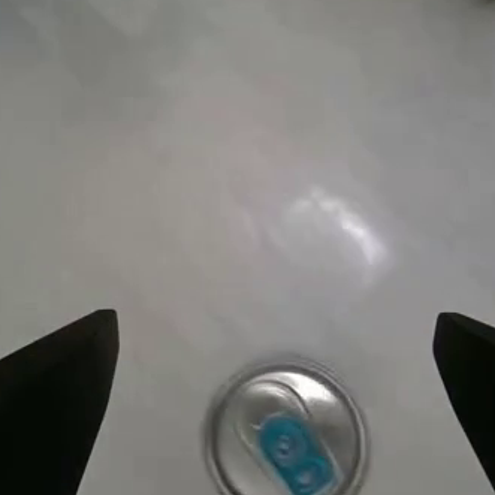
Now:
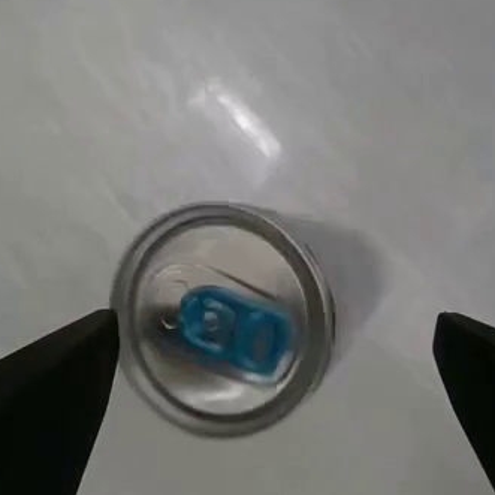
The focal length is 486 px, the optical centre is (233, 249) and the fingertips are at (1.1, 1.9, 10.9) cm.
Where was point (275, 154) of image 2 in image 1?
[379, 260]
